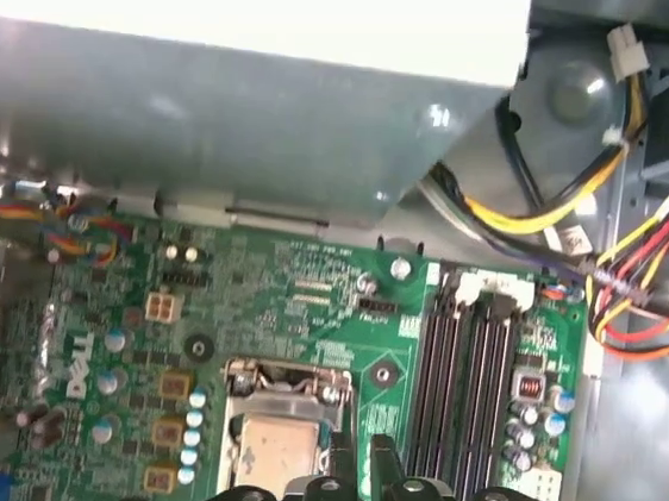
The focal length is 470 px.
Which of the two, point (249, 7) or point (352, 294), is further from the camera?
point (352, 294)

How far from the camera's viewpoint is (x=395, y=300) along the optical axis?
0.624 ft

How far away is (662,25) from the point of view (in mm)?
192

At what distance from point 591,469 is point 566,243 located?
0.10 metres

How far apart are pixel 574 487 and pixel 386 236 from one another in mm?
135

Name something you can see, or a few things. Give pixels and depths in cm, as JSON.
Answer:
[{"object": "green motherboard", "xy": [298, 296], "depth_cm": 18.9}]

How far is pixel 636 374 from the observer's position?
207mm

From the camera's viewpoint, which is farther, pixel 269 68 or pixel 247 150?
pixel 247 150

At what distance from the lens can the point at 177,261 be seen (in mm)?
182

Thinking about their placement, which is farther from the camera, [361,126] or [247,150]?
[247,150]

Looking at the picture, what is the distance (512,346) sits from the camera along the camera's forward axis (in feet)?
0.61

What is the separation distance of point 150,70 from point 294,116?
21 millimetres

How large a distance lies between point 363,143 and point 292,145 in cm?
1.6

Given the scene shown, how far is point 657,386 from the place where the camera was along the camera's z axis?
0.678ft

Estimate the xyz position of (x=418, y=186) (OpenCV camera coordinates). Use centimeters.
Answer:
(3.3, -2.5, 18.6)

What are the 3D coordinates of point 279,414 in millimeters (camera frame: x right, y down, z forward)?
(-22, 64, 180)

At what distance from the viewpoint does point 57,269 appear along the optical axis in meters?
0.19

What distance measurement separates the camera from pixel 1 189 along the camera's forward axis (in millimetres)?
185
